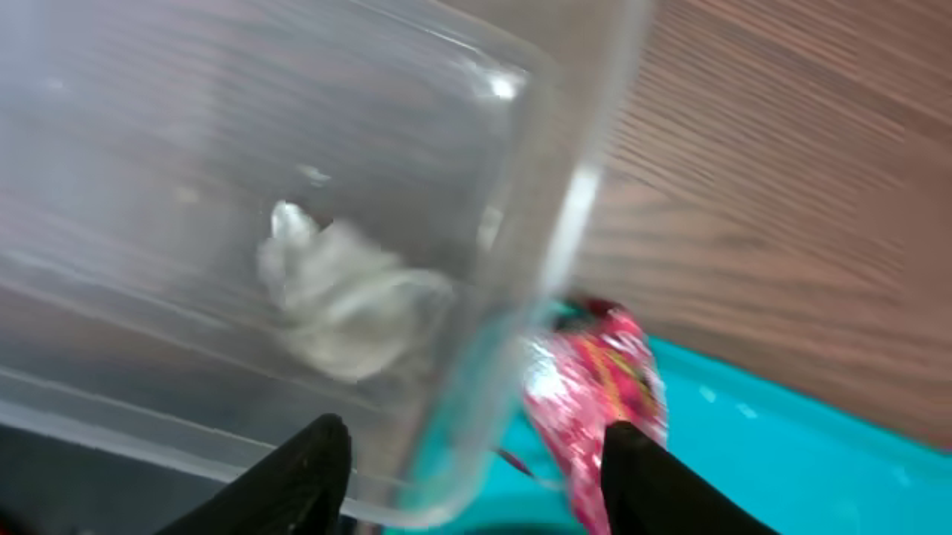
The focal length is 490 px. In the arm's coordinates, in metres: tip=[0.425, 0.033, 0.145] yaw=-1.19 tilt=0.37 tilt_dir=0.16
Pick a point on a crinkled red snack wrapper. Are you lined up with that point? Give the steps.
Crinkled red snack wrapper: at (592, 381)
Spot straight below the gripper: (450, 306)
Gap right in the picture ≈ 0.069 m
Gap up in the picture ≈ -0.034 m
Picture right, in the arm's axes = (cos(yaw), sin(yaw)) = (cos(-1.19), sin(-1.19)) = (0.372, -0.928)
Picture up, in the arm's axes = (-sin(yaw), cos(yaw)) = (0.928, 0.372)
Move = gap right × picture right + gap up × picture up = 0.069 × (0.372, -0.928) + (-0.034) × (0.928, 0.372) = (-0.006, -0.077) m
New position = tip + move = (0.425, 0.033) + (-0.006, -0.077) = (0.419, -0.044) m
Distance to move = √((-0.006)² + (-0.077)²) = 0.077 m
Lined up (within 0.02 m)? 0.077 ≥ 0.02, so no
